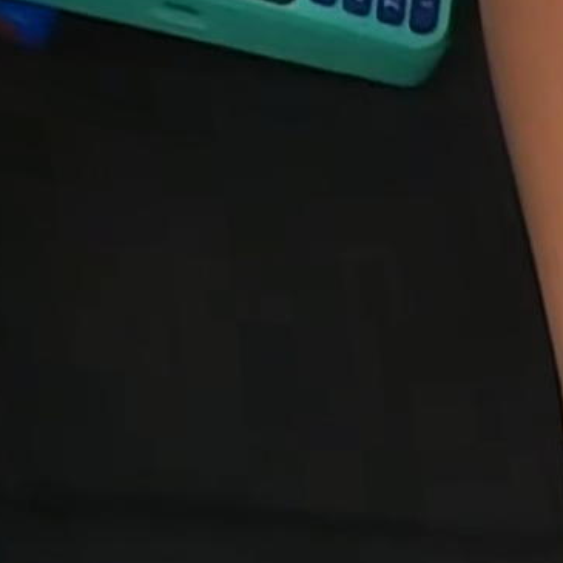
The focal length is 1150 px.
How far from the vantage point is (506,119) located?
27.8 cm

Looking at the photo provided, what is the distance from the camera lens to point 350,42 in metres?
0.267

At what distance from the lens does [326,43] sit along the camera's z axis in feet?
0.881

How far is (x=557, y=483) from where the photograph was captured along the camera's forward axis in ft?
0.821
